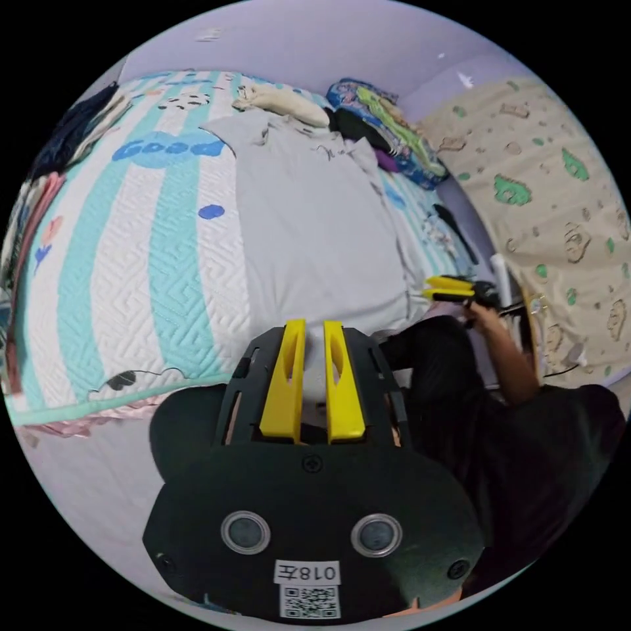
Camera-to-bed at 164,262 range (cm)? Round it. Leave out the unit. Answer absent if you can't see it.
21
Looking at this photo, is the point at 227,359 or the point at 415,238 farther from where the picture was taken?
point at 415,238
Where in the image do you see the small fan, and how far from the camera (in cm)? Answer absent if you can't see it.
absent
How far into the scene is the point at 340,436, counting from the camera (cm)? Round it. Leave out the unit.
6
